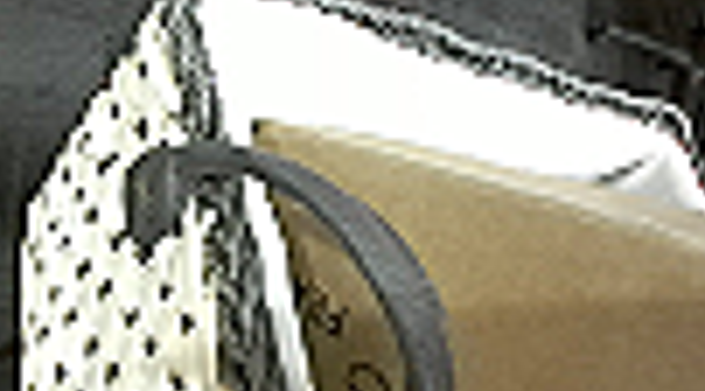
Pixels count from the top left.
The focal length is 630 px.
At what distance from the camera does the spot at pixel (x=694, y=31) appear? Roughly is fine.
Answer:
The estimated depth of the spot at pixel (x=694, y=31) from the camera is 88 inches.
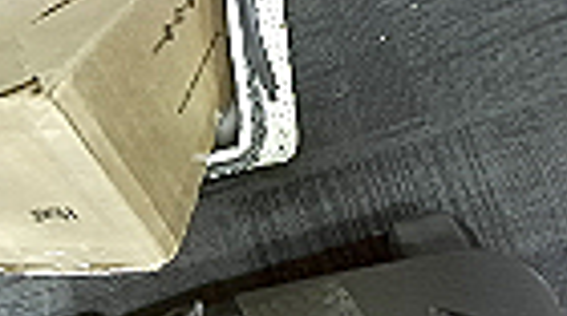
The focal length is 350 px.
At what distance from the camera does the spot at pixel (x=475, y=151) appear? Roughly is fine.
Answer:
The estimated depth of the spot at pixel (x=475, y=151) from the camera is 16 inches.
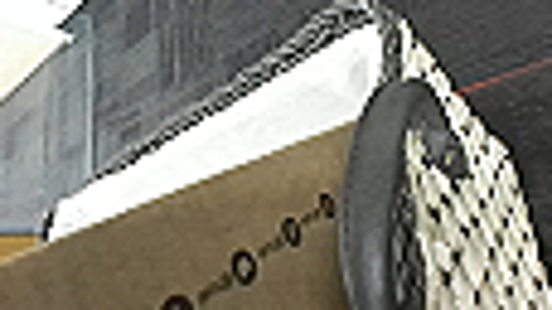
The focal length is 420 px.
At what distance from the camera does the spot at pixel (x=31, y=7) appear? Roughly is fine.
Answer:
The estimated depth of the spot at pixel (x=31, y=7) from the camera is 75 inches.
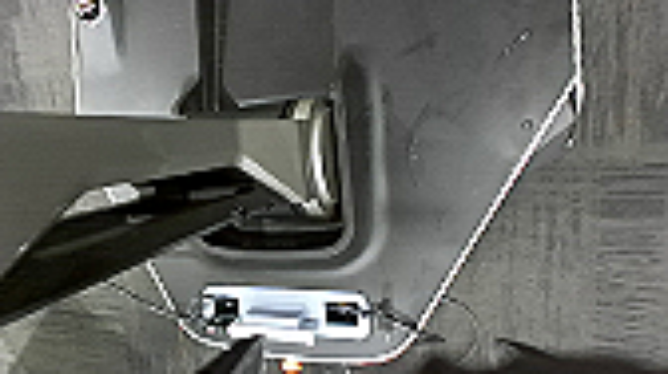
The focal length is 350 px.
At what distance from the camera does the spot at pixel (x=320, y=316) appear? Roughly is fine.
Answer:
The estimated depth of the spot at pixel (x=320, y=316) from the camera is 16 inches.
